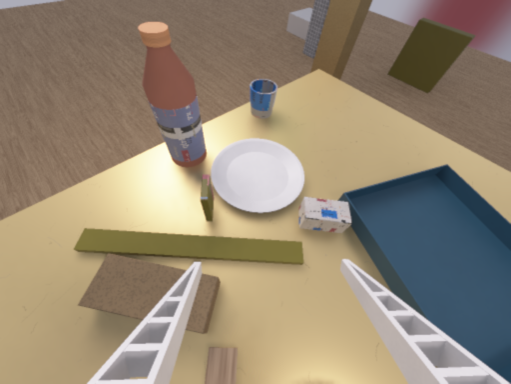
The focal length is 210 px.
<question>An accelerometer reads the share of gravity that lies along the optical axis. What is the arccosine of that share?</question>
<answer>34 deg</answer>
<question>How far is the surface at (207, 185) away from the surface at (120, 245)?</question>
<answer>0.139m</answer>
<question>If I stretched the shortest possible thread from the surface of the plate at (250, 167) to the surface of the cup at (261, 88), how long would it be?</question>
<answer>0.077m</answer>
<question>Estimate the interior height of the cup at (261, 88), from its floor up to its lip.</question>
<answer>0.057m</answer>
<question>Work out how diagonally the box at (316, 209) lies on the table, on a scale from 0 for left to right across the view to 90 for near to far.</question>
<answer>6 deg</answer>
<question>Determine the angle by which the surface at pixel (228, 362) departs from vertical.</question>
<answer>90 deg</answer>
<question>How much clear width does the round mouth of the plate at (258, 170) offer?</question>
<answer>0.149m</answer>
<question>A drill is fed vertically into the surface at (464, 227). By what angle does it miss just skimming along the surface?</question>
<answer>90 deg</answer>
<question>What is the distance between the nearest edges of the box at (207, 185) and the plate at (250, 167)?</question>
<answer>0.007m</answer>
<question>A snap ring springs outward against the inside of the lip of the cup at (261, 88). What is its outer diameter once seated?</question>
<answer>0.051m</answer>
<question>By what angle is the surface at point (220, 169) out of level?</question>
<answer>26 deg</answer>
